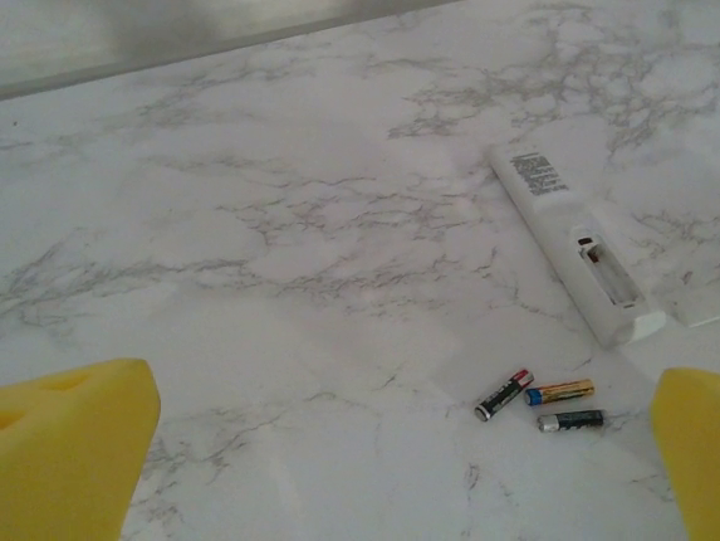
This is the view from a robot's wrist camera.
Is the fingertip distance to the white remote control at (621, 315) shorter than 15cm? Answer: No.
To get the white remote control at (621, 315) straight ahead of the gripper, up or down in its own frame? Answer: Down.
